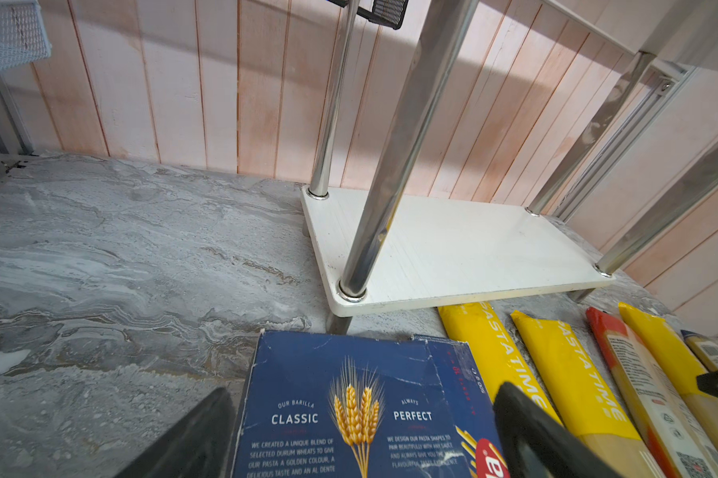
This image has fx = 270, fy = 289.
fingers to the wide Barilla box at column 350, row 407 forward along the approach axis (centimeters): 4.7
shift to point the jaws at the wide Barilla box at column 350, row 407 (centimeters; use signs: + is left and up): 0.9, -7.8
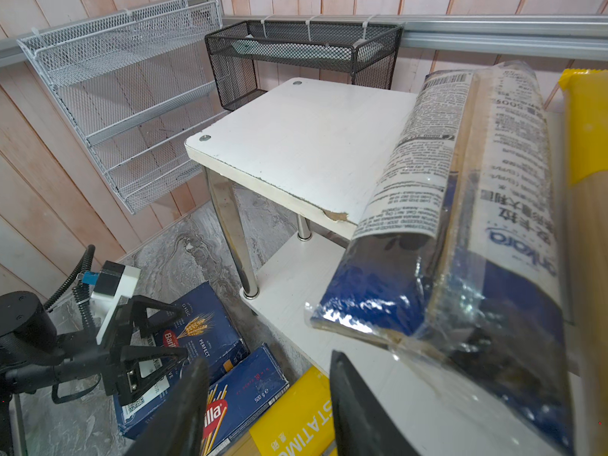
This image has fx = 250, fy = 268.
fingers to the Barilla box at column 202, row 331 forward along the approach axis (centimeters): 24.4
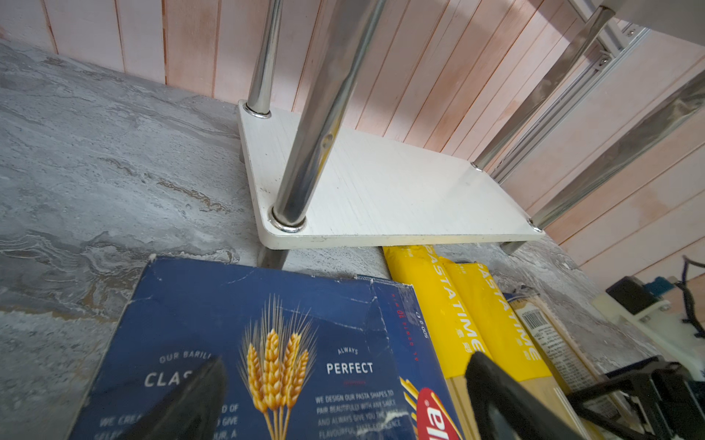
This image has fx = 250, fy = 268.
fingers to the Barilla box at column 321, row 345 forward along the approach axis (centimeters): 2.9
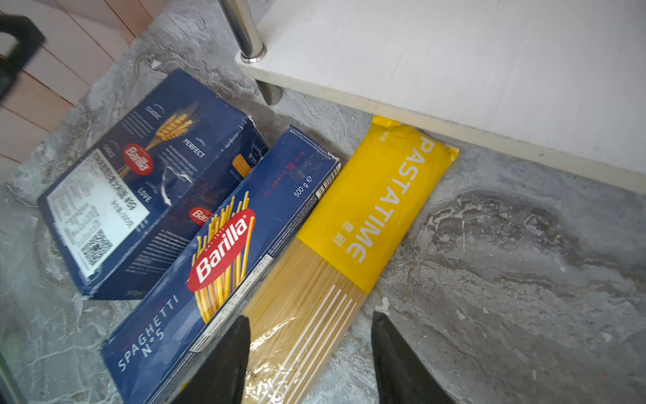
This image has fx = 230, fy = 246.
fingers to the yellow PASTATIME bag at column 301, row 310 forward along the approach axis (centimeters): 6.6
